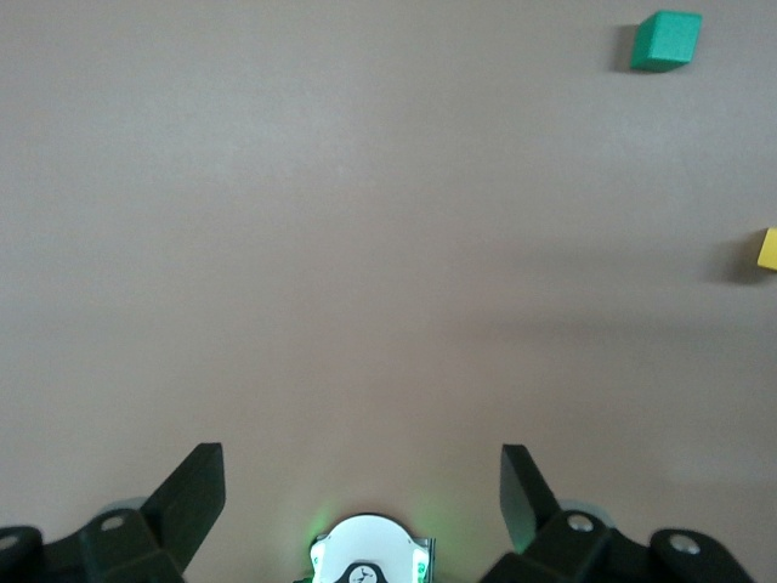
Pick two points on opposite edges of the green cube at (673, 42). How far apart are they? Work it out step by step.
True size ≈ 6.6 cm
Edges: (635, 37), (695, 46)
Size in the image = √((695 − 635)² + (46 − 37)²) = 61 px
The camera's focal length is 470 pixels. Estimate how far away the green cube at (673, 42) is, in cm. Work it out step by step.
Distance = focal length × true size ÷ size in the image = 470 × 6.6 ÷ 61 = 50.9 cm
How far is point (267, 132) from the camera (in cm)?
61.7
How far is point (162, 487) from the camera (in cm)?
12.0
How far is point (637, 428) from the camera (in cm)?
68.5
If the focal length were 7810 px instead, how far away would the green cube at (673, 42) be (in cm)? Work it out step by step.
Distance = focal length × true size ÷ size in the image = 7810 × 6.6 ÷ 61 = 845.0 cm
